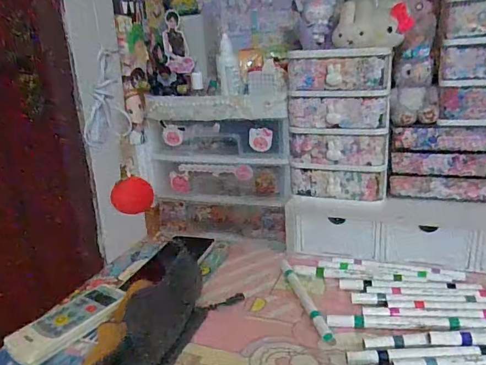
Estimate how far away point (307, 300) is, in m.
0.51
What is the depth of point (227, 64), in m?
0.60
